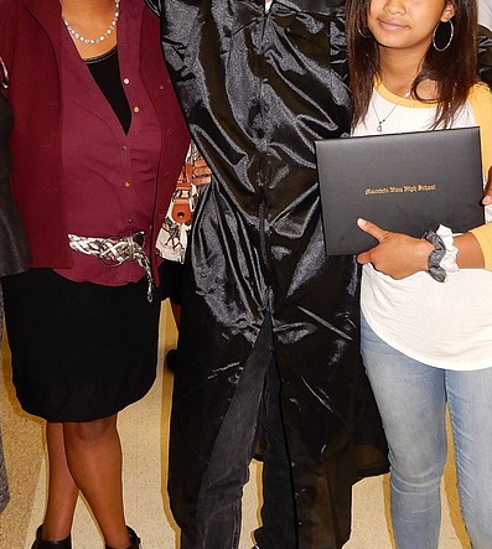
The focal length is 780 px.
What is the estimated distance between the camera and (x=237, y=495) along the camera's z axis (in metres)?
1.66

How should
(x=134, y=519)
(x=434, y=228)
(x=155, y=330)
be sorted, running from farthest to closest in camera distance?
(x=134, y=519) > (x=155, y=330) > (x=434, y=228)

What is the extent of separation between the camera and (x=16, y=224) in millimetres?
1461

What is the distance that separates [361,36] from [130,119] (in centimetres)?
50

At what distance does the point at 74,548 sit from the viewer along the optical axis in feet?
7.52

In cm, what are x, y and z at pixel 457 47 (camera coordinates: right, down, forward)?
(38, -41, 141)

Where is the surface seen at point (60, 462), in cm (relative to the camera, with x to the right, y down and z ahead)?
(-47, 47, 195)

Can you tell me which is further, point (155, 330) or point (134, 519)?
point (134, 519)

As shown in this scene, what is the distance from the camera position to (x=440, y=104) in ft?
4.58

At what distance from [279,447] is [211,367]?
0.31 meters

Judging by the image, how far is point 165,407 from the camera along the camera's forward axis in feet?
10.4

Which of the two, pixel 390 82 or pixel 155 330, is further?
pixel 155 330

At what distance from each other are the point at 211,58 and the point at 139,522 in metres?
1.53

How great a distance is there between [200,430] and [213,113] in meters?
0.64

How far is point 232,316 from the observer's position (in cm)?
154

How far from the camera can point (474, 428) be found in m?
1.49

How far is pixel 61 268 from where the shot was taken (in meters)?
1.58

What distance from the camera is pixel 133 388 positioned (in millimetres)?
1771

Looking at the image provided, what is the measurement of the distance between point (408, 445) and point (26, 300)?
840 millimetres

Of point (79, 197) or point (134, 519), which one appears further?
point (134, 519)

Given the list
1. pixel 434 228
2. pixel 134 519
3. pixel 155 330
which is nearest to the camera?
pixel 434 228

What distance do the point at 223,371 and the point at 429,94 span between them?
656 mm

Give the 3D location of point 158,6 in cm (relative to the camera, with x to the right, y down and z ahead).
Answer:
(-19, -58, 165)
